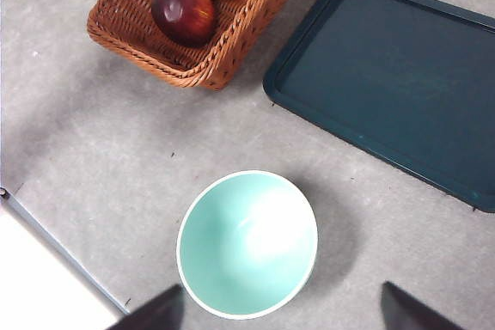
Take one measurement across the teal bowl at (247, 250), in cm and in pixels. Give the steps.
True size ≈ 11.9 cm
Edges: (247, 171), (247, 318)
Size in pixels = 318 - 171 = 147 px
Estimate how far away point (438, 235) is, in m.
0.321
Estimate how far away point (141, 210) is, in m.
0.415
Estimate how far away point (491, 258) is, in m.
0.306
